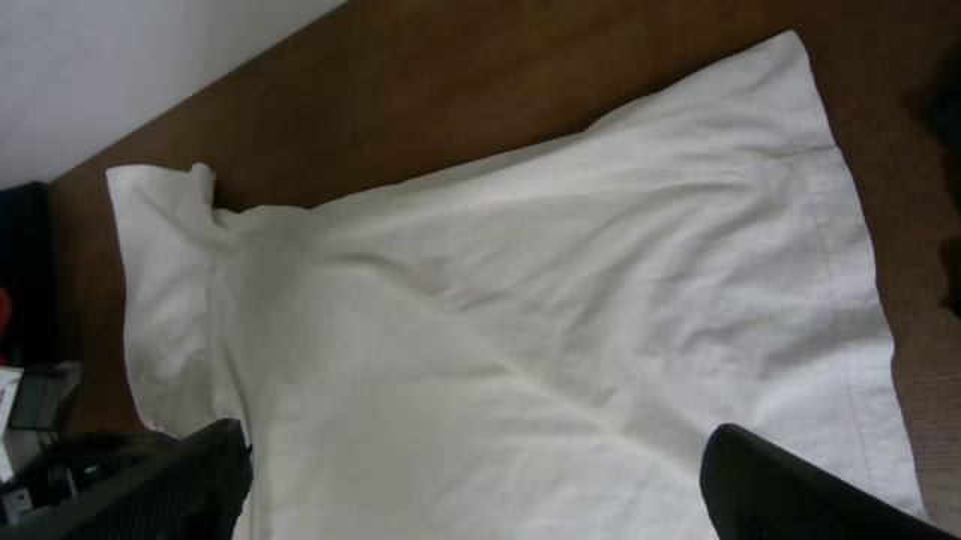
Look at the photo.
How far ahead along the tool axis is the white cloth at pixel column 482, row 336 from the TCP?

21.3 centimeters forward.

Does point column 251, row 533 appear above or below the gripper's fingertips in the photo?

Below.

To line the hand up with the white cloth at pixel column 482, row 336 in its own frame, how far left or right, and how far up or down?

0.3 centimeters right / 11.0 centimeters down.

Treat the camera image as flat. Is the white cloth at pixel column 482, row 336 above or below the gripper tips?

Above.

